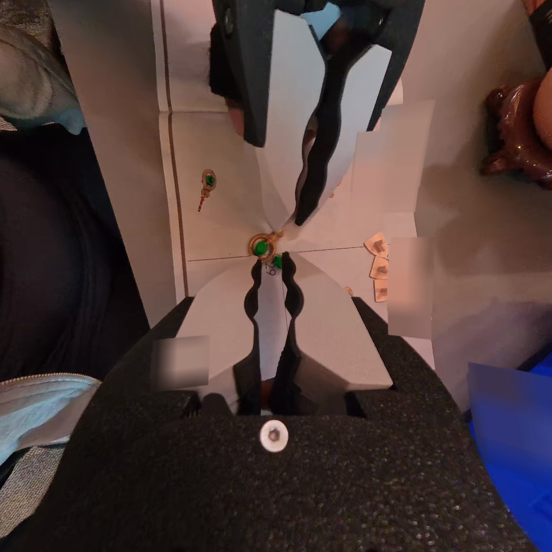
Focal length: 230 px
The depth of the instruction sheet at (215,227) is 6.0in.
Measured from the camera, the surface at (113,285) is 10.2in away.
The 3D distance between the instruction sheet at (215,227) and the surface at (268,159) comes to 2.5in.
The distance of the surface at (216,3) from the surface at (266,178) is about 2.3in.
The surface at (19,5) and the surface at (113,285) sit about 48.0in from each other.
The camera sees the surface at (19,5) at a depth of 29.9in.
